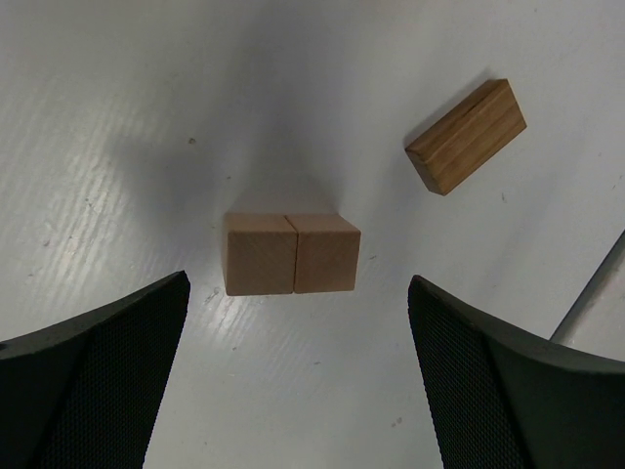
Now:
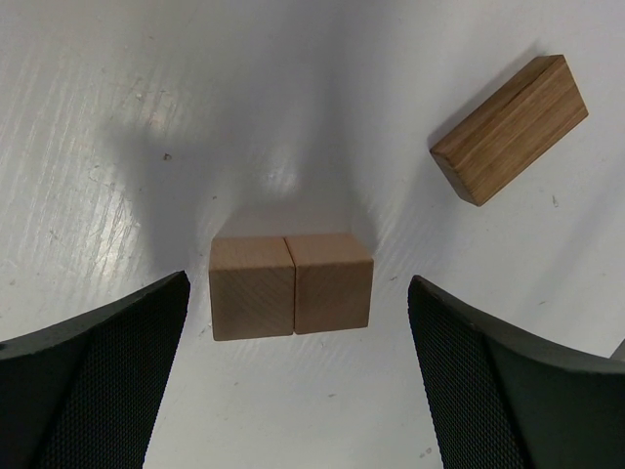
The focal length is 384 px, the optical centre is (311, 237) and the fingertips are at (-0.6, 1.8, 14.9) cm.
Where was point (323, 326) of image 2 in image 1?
[318, 286]
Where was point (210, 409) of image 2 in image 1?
[210, 372]
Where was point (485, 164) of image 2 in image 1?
[449, 161]
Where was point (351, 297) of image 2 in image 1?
[341, 262]
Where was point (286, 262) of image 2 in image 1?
[290, 229]
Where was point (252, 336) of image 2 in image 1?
[259, 293]
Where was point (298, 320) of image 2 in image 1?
[298, 280]
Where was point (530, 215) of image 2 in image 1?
[484, 207]
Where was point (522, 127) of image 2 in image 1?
[477, 133]
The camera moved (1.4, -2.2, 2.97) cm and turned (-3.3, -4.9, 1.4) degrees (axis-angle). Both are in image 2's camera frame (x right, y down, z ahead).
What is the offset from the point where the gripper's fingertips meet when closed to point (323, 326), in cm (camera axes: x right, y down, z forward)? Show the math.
Match in image 1: (318, 286)
Lens distortion: small
With the camera's turn undone = (318, 286) rotated by (3.3, 4.9, -1.4) degrees = (352, 263)
Parallax in y = 263 − 326 = -63 px
Pixels from centre = 263 − 237 = 26 px
Depth = (focal length × move down − pixels from centre × move ahead) / parallax = (384 × (-2.2) − 26 × 2.97) / (-63) = (-844.8 − 77.22) / (-63) = -922.02 / (-63) = 14.6 cm
Right of the camera = (x − centre x) × depth / focal length = (323 − 311) × 14.6 / 384 = 0.5 cm
Down from the camera = (y − centre y) × depth / focal length = (326 − 237) × 14.6 / 384 = 3.4 cm
Offset = (right, down, depth) − fingertips = (0.5, 3.4, 14.6) − (-0.6, 1.8, 14.9) = (1.1, 1.6, -0.3) cm
If I closed now, would that point be between the fingertips? yes
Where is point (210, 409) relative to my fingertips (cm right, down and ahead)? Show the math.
Match in image 1: (210, 372)
Lens distortion: small
With the camera's turn undone = (210, 372) rotated by (3.3, 4.9, -1.4) degrees = (249, 347)
Parallax in y = 347 − 409 = -62 px
Pixels from centre = 347 − 237 = 110 px
Depth = (focal length × move down − pixels from centre × move ahead) / parallax = (384 × (-2.2) − 110 × 2.97) / (-62) = (-844.8 − 326.7) / (-62) = -1171.5 / (-62) = 18.9 cm
Right of the camera = (x − centre x) × depth / focal length = (210 − 311) × 18.9 / 384 = -5.0 cm
Down from the camera = (y − centre y) × depth / focal length = (409 − 237) × 18.9 / 384 = 8.5 cm
Offset = (right, down, depth) − fingertips = (-5.0, 8.5, 18.9) − (-0.6, 1.8, 14.9) = (-4.4, 6.7, 4.0) cm
If I closed now, would that point be between the fingertips? no
